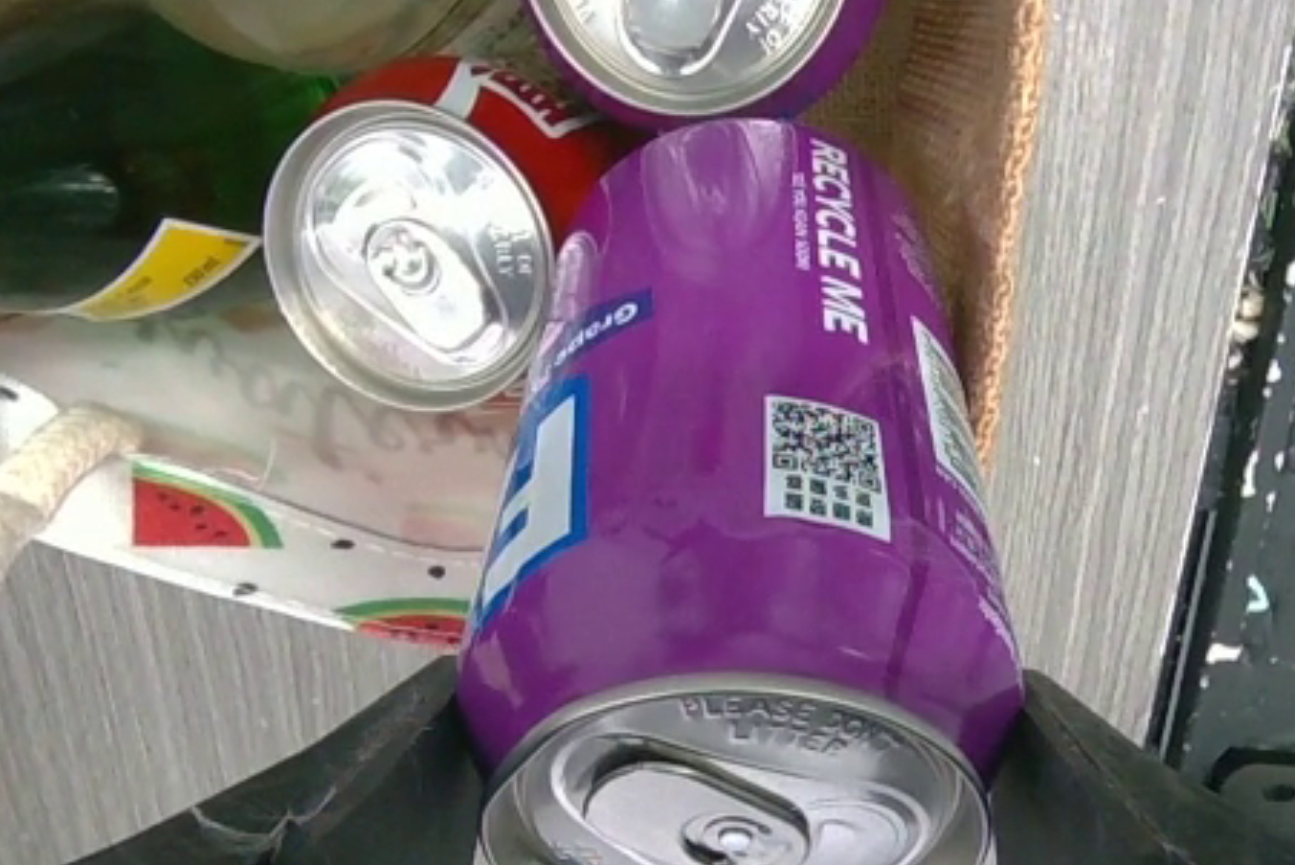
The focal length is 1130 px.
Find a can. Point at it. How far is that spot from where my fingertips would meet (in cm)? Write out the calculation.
Where the fingertips would meet: pixel (730, 683), depth ≈ 14.9 cm
Can: pixel (742, 665), depth ≈ 10.5 cm
Ahead = object depth - fingertip depth = 10.5 - 14.9 = -4.4 cm
Right of the fingertips ≈ 0.2 cm
Down from the fingertips ≈ -0.7 cm
Total distance = √(ahead² + right² + down²) = √((-4.4)² + 0.2² + (-0.7)²) = 4.5 cm
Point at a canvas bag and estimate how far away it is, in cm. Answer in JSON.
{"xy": [277, 492], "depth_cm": 22.3}
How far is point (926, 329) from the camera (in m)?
0.150
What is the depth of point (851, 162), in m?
0.169
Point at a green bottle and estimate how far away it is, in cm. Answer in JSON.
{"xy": [67, 156], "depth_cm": 17.9}
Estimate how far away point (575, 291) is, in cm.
15.6
